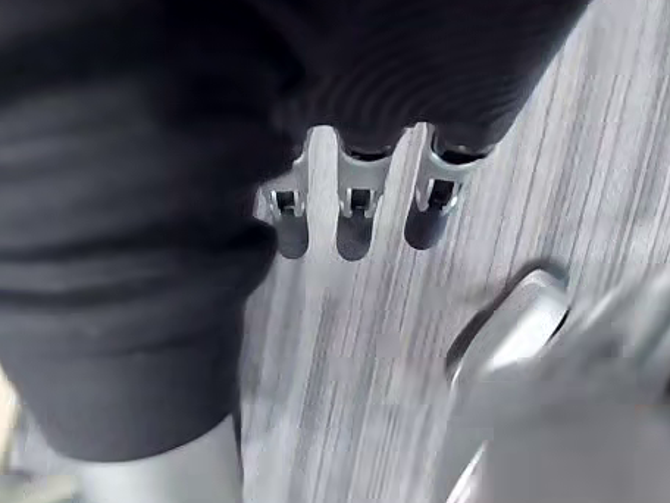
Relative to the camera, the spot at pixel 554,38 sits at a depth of 2.8 inches.
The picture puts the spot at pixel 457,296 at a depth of 21.6 inches.
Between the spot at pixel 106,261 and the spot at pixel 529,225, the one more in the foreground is the spot at pixel 106,261.
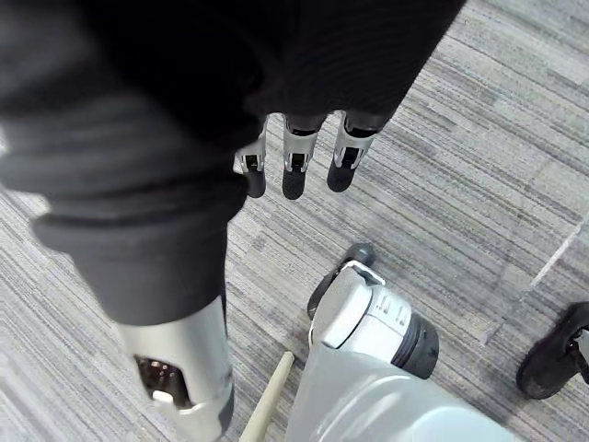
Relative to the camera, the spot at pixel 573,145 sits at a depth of 19.2 inches.
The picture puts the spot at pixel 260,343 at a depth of 23.0 inches.
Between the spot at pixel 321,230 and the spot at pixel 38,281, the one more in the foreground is the spot at pixel 321,230.
